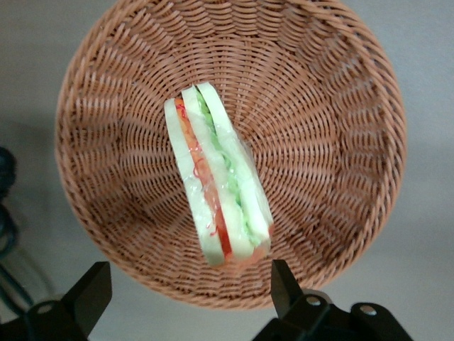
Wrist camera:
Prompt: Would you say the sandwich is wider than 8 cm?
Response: nope

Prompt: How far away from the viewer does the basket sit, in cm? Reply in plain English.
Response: Around 26.4 cm.

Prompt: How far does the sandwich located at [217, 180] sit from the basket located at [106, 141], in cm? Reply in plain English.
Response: Around 13.7 cm.

